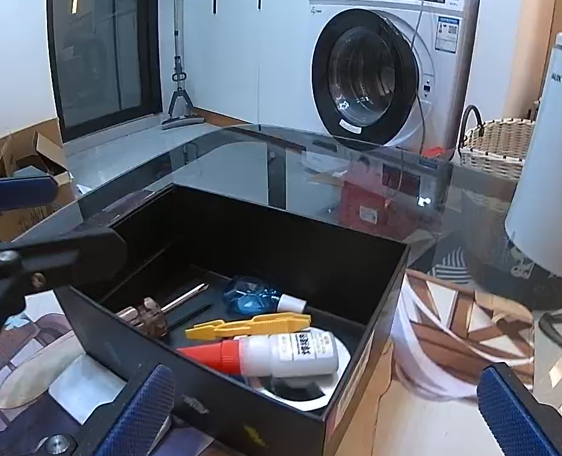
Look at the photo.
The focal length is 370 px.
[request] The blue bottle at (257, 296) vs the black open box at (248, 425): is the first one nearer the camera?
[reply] no
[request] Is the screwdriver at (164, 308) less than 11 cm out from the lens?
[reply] no
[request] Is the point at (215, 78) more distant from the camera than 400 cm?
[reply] no
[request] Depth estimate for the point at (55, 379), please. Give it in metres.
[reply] approximately 0.202 m
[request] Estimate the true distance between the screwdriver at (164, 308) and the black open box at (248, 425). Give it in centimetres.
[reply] approximately 13.6 cm
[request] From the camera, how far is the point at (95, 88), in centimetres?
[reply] approximately 212.5 cm
